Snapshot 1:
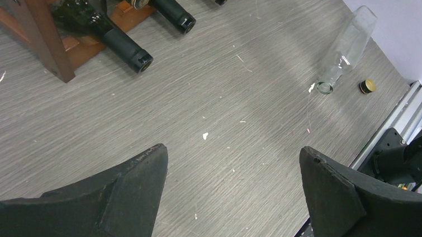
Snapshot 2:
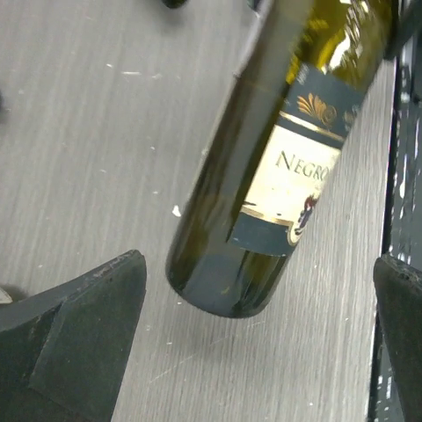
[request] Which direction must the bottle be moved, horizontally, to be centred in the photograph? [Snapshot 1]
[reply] left
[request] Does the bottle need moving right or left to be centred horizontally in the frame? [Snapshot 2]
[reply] left
